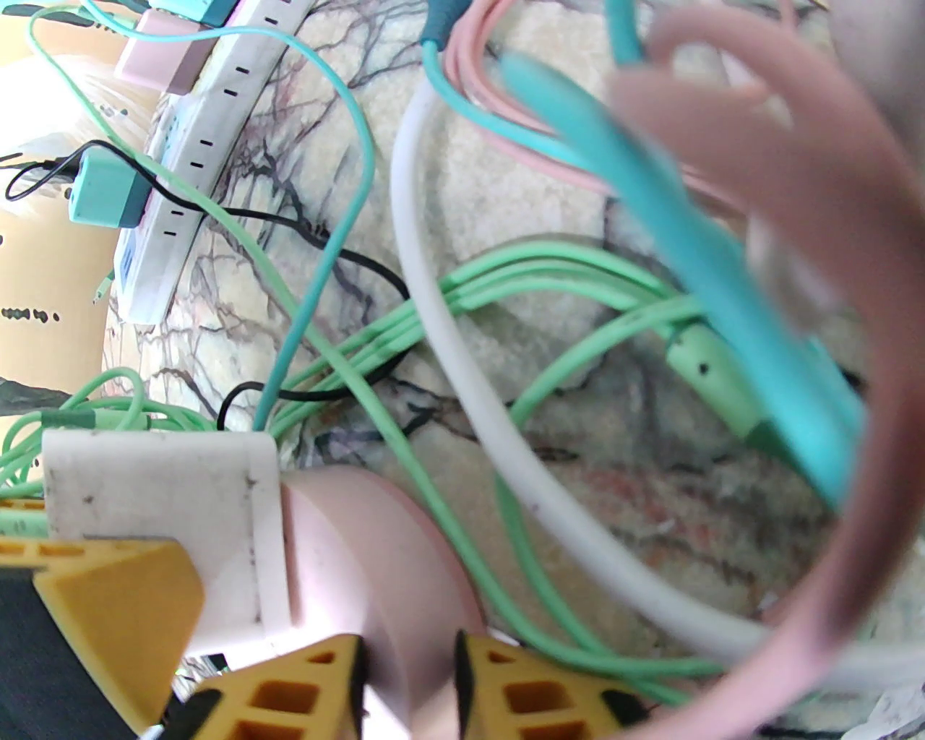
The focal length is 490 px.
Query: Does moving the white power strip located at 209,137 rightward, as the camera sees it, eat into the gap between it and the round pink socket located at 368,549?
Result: yes
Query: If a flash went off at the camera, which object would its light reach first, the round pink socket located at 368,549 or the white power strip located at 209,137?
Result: the round pink socket
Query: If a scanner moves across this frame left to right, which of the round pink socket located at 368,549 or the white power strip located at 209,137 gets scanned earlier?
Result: the white power strip
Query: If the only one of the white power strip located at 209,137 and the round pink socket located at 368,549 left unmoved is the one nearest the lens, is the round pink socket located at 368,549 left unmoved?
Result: yes
